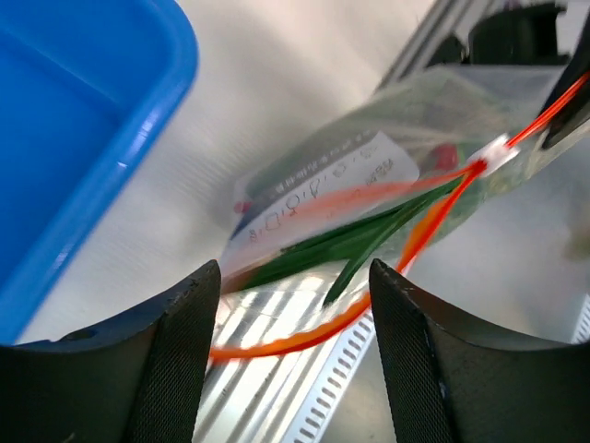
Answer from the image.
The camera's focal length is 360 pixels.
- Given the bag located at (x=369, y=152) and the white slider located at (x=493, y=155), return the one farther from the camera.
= bag
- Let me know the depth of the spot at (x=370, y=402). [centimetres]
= 39.4
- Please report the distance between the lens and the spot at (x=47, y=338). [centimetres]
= 27.3
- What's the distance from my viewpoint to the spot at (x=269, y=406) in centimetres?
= 34.5
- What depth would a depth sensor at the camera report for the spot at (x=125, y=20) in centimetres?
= 21.8
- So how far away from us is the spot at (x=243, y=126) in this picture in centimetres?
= 35.1
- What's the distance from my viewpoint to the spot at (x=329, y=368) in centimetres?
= 37.5
